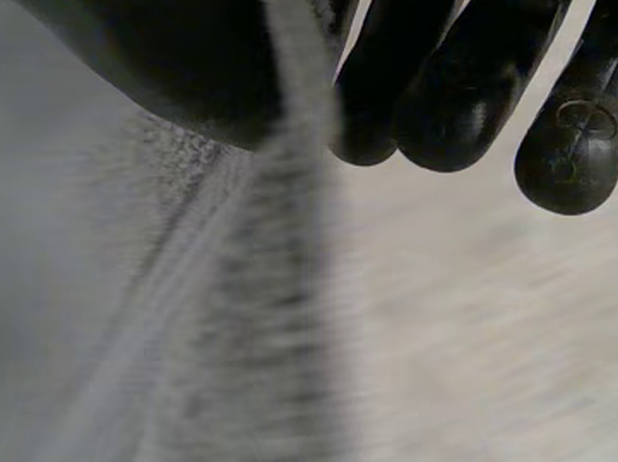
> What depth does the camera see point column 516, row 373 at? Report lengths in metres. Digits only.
0.494
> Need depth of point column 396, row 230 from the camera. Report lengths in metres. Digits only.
0.532
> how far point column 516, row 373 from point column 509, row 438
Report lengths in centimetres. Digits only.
4.7
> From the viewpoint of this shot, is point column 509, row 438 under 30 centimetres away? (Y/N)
N
